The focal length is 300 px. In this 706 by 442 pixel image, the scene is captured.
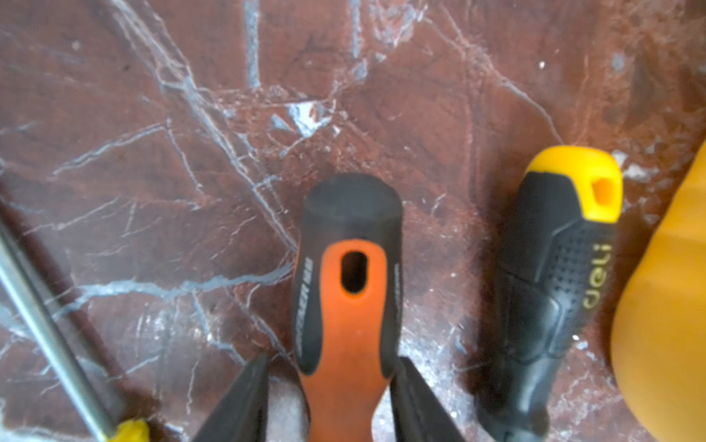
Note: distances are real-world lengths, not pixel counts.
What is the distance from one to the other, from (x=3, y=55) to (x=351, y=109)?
96 mm

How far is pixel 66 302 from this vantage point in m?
0.09

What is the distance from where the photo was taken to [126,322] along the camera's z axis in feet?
0.29

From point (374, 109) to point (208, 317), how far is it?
0.263ft

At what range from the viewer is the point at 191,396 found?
9.7 cm

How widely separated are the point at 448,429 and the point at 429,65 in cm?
9.0

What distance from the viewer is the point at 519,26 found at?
9.6 cm

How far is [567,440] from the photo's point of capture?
0.421 feet

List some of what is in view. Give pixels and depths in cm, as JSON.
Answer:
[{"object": "orange-and-black screwdriver", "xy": [348, 299], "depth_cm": 6.8}, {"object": "desktop", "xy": [110, 54], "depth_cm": 7.5}, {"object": "black-and-yellow screwdriver", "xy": [550, 308], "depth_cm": 8.8}, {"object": "orange-handled screwdriver", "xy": [346, 331], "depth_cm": 7.0}]

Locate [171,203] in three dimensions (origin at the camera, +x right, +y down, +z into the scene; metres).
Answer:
(-0.055, -0.005, 0.085)

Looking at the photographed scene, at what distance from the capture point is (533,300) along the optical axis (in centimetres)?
9.0

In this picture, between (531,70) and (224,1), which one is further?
(531,70)

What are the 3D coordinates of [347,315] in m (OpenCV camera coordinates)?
(-0.002, 0.020, 0.069)

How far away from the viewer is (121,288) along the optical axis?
0.285 feet

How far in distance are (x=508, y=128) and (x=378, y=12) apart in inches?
2.13

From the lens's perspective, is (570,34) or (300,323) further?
(570,34)

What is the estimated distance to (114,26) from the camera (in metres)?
0.07
